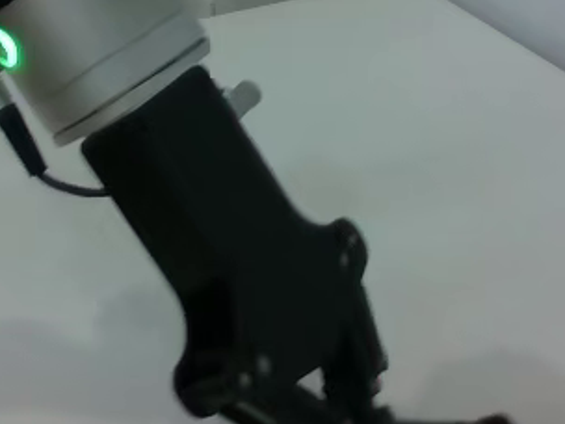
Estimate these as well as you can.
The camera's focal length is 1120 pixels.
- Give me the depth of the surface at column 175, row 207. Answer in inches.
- ~12.6 inches
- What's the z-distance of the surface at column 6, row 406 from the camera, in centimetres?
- ~45.7 centimetres
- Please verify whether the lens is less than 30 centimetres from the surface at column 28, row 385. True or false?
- false
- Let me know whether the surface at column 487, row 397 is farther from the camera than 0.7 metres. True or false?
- false
